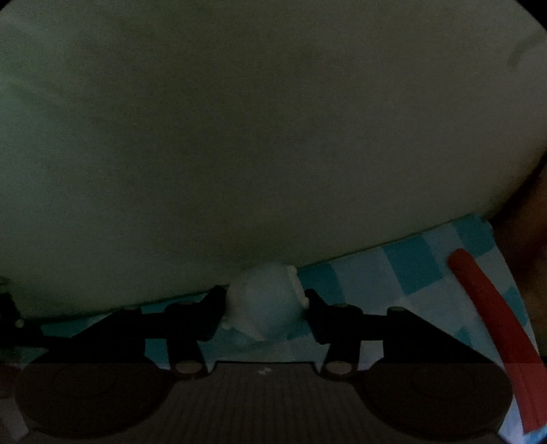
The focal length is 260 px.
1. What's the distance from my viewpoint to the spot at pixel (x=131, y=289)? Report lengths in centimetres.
15.9 centimetres.
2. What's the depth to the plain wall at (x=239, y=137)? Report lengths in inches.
3.4 inches.
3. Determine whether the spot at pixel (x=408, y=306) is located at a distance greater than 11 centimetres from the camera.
Yes.
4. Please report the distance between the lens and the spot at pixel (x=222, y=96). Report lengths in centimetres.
7.0 centimetres.
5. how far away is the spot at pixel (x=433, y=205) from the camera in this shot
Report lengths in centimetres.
18.9 centimetres.
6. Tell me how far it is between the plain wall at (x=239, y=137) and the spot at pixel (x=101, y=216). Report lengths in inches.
2.7 inches.
